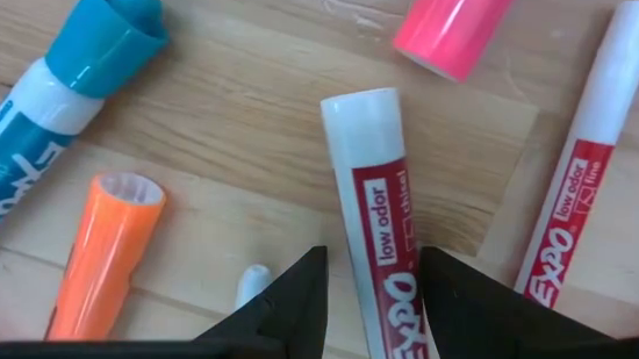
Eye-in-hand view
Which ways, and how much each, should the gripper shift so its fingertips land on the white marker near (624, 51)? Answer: To get to the white marker near (624, 51): 51 mm to the right, 56 mm up and 10 mm back.
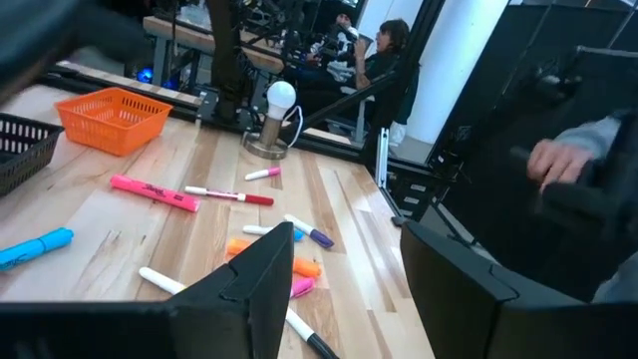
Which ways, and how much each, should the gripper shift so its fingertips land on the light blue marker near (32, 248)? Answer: To get to the light blue marker near (32, 248): 284 mm to the left, 106 mm down and 165 mm forward.
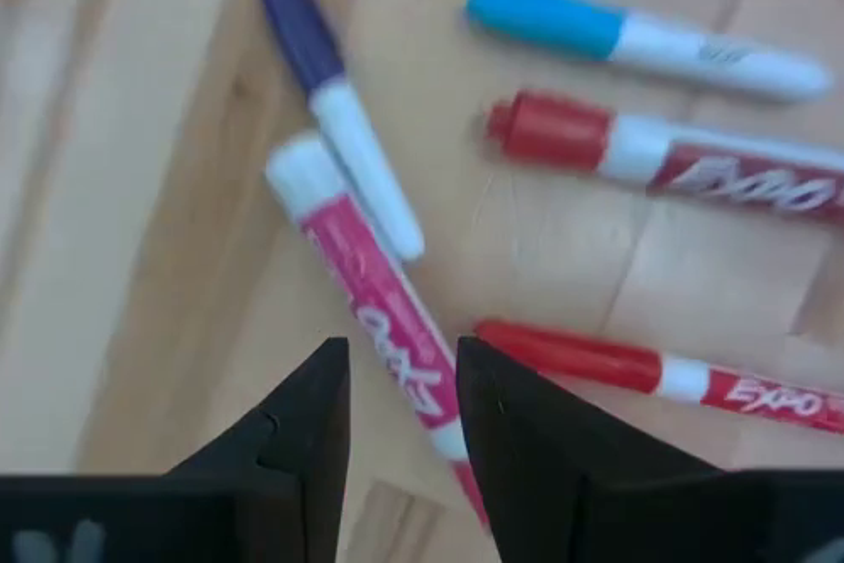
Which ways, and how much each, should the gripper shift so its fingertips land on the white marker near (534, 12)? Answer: To get to the white marker near (534, 12): 35 mm to the right, 66 mm up and 54 mm forward.
